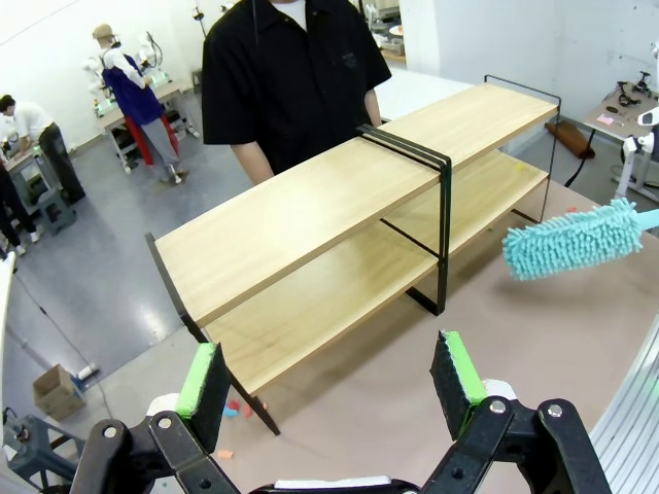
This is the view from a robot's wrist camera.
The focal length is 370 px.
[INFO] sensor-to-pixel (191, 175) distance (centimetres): 312.4
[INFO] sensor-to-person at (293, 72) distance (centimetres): 71.1
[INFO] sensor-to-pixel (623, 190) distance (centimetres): 144.4
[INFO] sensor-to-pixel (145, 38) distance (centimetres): 365.6
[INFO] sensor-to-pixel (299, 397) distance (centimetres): 66.6
